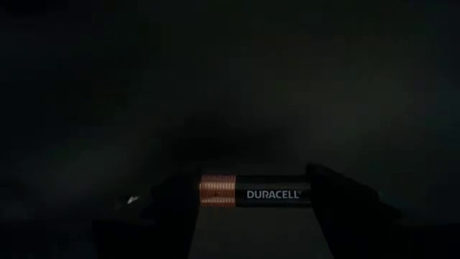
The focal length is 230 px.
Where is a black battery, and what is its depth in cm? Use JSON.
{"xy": [255, 195], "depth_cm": 10.1}
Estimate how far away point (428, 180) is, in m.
0.19
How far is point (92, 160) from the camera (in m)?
0.16
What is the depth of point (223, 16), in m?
0.17
